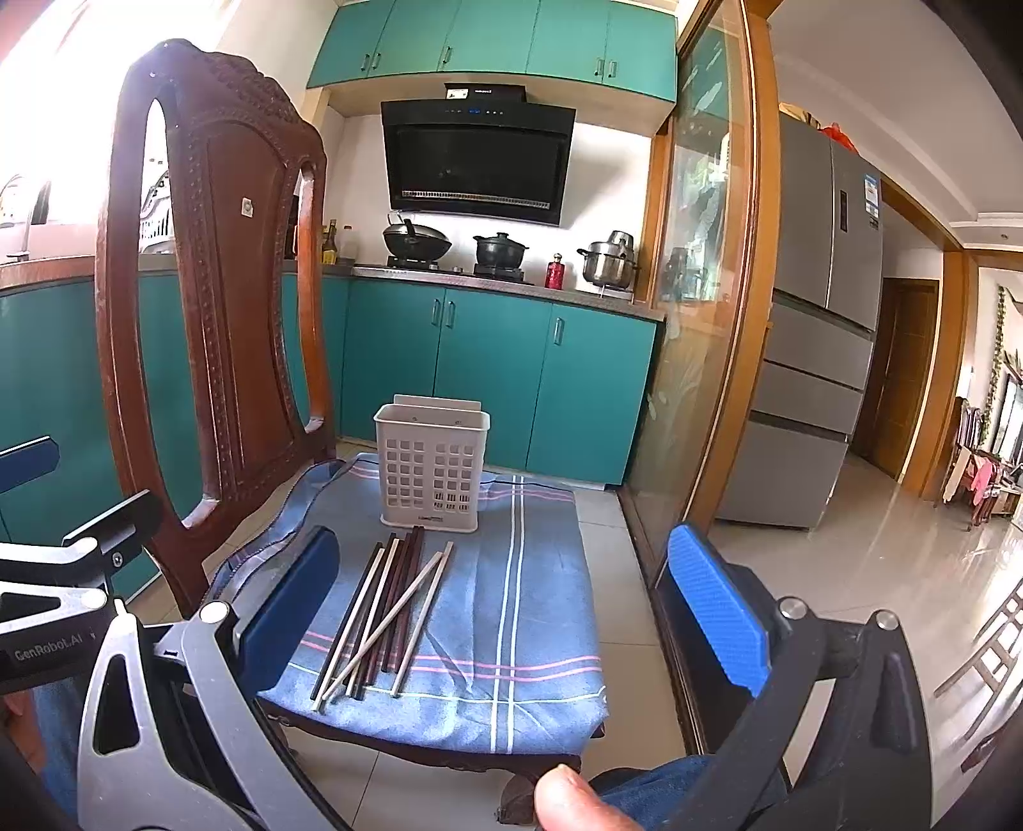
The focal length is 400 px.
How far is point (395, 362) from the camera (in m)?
1.582
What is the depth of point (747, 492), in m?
1.431
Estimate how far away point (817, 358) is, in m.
1.241
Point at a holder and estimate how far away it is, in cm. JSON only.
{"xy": [432, 470], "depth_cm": 49.9}
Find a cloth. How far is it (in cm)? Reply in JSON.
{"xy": [531, 614], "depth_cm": 38.1}
